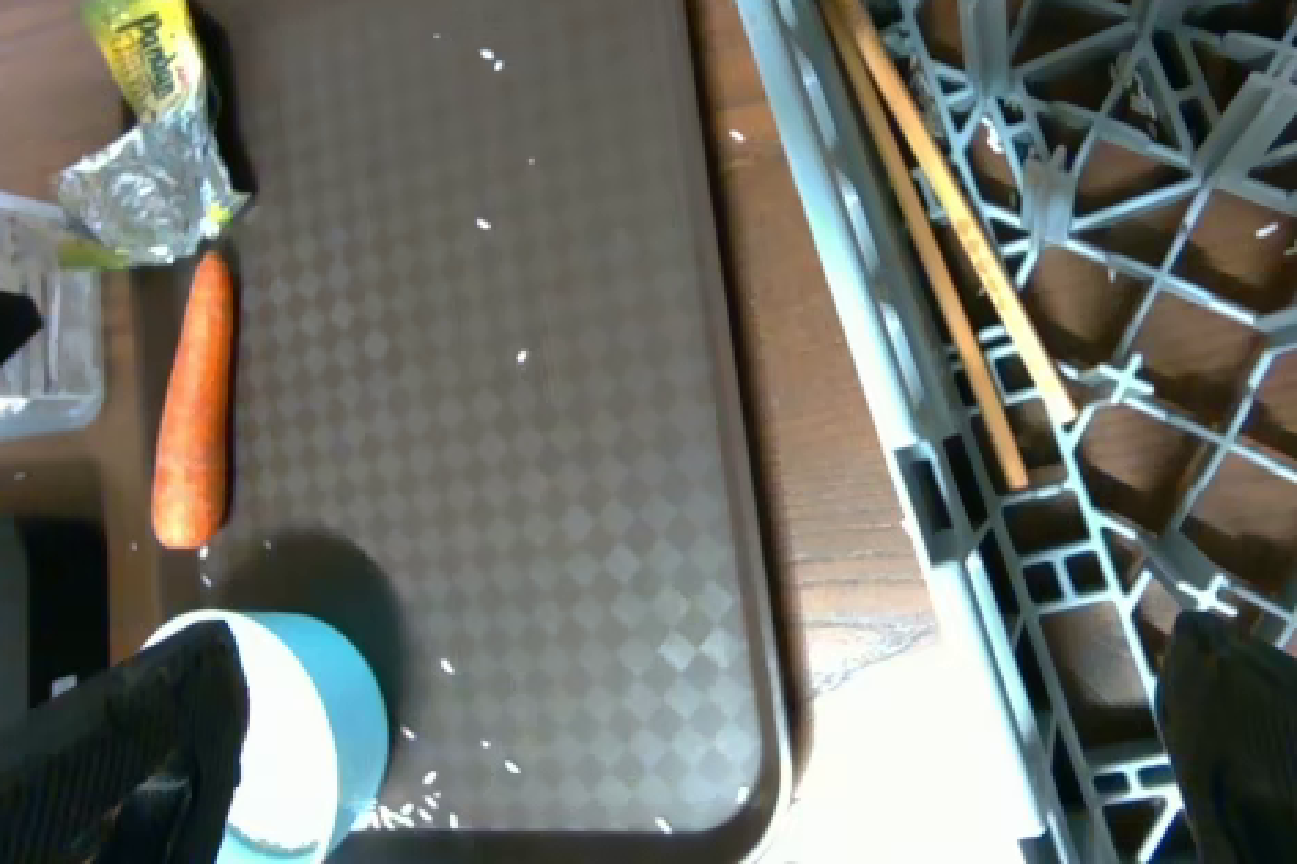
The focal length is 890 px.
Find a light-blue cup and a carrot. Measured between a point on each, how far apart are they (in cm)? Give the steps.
Light-blue cup: pixel (292, 728), depth ≈ 37.2 cm
Carrot: pixel (190, 399), depth ≈ 40.5 cm
Offset in the image plane ≈ 15.0 cm
Depth offset = 40.5 - 37.2 = 3.3 cm
Distance = √(offset in the image plane² + depth offset²) = √(15.0² + 3.3²) = 15.4 cm
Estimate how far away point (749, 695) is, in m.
0.328
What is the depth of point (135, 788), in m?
0.074
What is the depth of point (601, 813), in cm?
34.7
